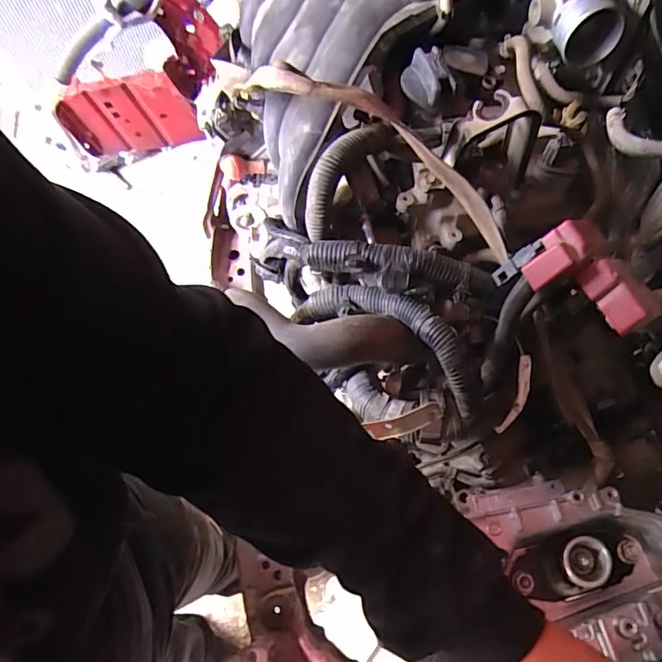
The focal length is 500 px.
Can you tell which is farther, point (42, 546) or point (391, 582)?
point (391, 582)

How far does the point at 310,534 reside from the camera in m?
0.33

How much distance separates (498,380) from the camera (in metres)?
0.48

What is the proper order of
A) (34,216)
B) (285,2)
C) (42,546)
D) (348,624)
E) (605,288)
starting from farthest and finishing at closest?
(348,624) → (285,2) → (605,288) → (34,216) → (42,546)

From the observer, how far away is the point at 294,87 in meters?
0.38

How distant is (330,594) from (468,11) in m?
1.25

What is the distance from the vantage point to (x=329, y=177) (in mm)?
455

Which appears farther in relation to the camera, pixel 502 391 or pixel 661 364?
pixel 502 391

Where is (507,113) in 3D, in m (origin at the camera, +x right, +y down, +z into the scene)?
(0.142, -0.172, 0.396)

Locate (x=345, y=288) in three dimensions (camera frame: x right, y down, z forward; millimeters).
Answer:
(18, -39, 490)

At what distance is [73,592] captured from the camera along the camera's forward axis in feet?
0.94

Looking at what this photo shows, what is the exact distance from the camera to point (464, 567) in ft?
0.96

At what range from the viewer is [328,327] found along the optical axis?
0.46 metres

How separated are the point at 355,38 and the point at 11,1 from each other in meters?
1.75

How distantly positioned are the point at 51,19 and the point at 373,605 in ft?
6.59

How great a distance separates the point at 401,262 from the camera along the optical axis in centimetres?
44.5

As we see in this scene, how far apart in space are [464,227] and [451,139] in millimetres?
84

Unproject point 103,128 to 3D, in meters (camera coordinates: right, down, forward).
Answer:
(-0.382, -0.346, 0.969)

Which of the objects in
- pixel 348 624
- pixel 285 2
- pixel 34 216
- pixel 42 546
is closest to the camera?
pixel 42 546

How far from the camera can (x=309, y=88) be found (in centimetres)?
38.9

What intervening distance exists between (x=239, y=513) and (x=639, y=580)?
17.56 inches

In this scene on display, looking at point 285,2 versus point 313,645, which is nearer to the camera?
point 285,2

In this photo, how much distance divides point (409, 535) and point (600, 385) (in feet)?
1.28
